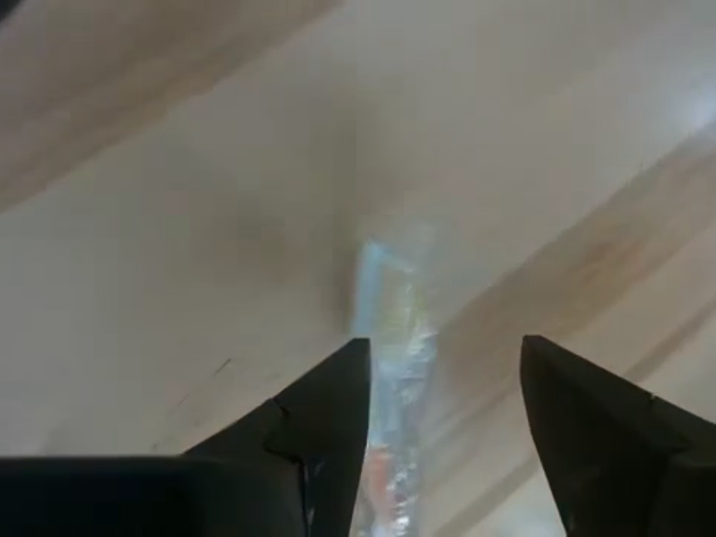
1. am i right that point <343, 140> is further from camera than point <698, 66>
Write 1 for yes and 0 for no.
0
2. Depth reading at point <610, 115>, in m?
0.135 meters
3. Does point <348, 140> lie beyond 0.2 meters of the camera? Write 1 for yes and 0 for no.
0
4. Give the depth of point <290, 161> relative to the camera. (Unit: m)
0.107 meters
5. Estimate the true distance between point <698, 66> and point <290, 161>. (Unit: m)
0.131 meters
